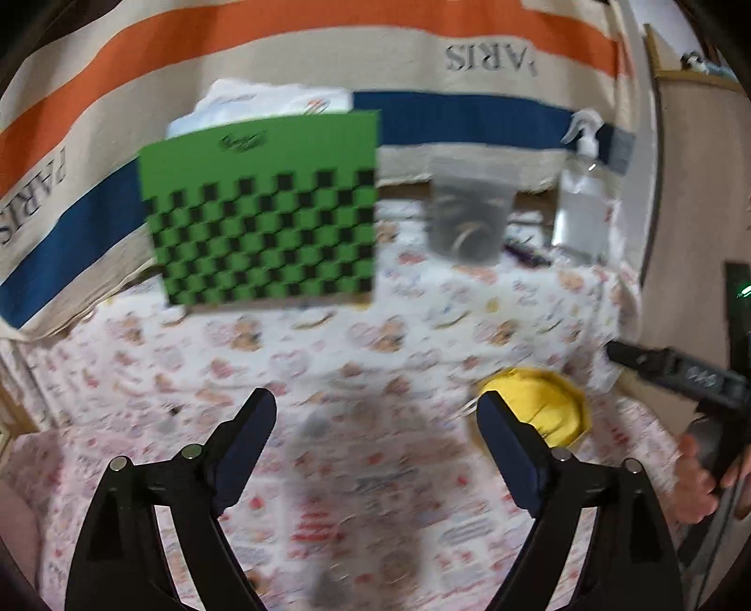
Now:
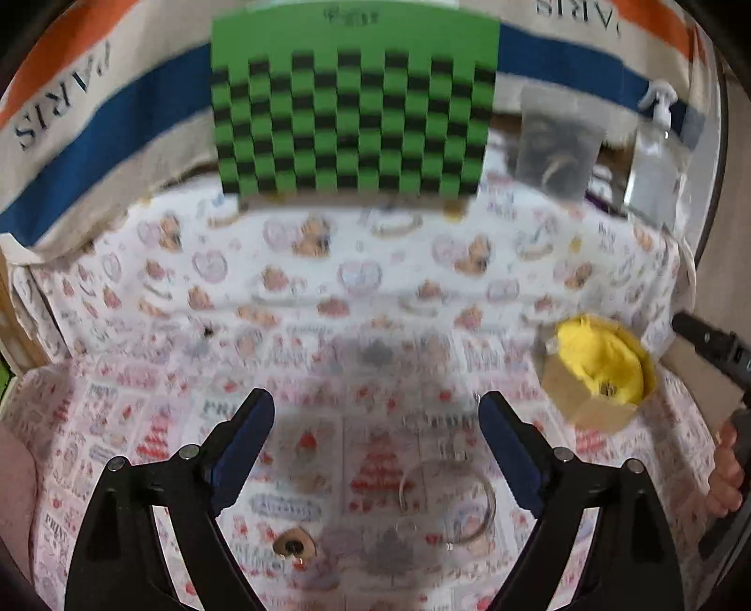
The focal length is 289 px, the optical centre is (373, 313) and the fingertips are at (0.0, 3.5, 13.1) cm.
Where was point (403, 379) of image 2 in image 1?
[336, 447]
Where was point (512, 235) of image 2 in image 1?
[422, 312]
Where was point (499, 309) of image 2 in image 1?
[425, 374]
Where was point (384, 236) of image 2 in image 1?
[304, 329]
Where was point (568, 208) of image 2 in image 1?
[480, 274]
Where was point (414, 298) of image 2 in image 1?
[341, 377]
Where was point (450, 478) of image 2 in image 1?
[377, 530]
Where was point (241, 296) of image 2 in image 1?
[196, 382]
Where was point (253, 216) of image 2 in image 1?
[195, 319]
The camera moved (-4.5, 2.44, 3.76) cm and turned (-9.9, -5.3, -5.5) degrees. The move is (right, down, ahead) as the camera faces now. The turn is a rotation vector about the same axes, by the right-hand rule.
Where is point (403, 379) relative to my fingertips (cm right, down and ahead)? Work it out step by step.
Match in image 1: (336, 447)
Lens distortion: too large to triangulate
Depth by eye ≈ 23.0 cm
Right of the camera = (x − centre x) × depth / focal length = (403 − 373) × 23.0 / 289 = 2.4 cm
Down from the camera = (y − centre y) × depth / focal length = (379 − 313) × 23.0 / 289 = 5.3 cm
Offset = (right, down, depth) − fingertips = (2.4, 5.3, 23.0) − (0.0, 3.5, 13.1) = (2.4, 1.8, 9.9) cm
Between the fingers? no
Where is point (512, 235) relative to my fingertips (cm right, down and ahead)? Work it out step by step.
Match in image 1: (422, 312)
Lens distortion: too large to triangulate
Depth by eye ≈ 21.6 cm
Right of the camera ≈ 11.6 cm
Down from the camera ≈ -6.5 cm
Offset = (right, down, depth) − fingertips = (11.6, -6.5, 21.6) − (0.0, 3.5, 13.1) = (11.6, -10.0, 8.5) cm
Between the fingers? no
